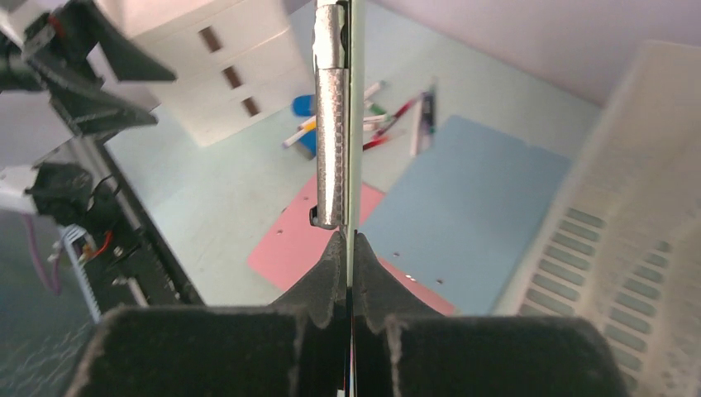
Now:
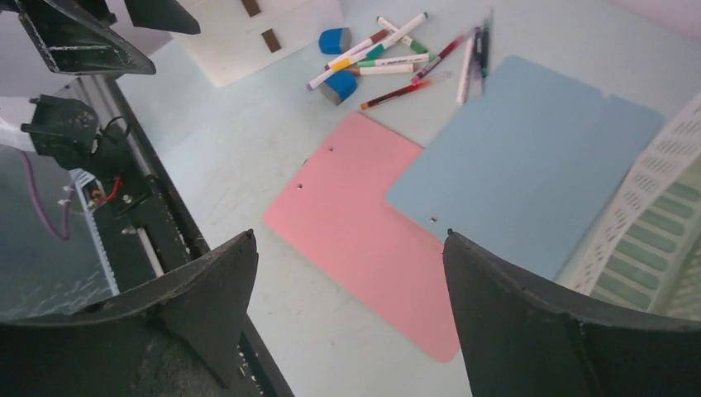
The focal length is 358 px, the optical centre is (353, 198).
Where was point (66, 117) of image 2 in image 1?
[64, 179]
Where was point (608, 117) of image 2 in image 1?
[531, 163]
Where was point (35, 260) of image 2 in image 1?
[22, 315]
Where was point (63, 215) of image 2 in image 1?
[53, 270]
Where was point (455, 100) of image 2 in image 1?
[410, 153]
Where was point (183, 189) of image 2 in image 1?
[172, 240]
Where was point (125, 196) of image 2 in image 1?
[116, 249]
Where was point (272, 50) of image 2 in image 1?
[251, 115]
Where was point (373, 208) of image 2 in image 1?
hidden
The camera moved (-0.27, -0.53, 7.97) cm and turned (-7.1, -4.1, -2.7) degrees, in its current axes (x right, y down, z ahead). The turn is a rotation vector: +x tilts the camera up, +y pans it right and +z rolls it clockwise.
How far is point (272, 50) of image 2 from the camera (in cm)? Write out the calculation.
Match in image 1: (251, 115)
Lens distortion: small
Corrected for the turn = (251, 115) rotated by (7.1, 4.1, 2.7) degrees = (280, 64)
Shift in y = 64 − 50 = 14 px
Pixels from centre = 64 − 198 = -134 px
Depth = (focal length × move down − pixels from centre × move ahead) / shift = (358 × (-0.53) − (-134) × 7.97) / 14 = (-189.74 − (-1067.98)) / 14 = 878.24 / 14 = 62.7 cm
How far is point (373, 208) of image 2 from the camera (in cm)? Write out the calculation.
Match in image 1: hidden, so can't triangulate
Depth by eye ≈ 48.4 cm
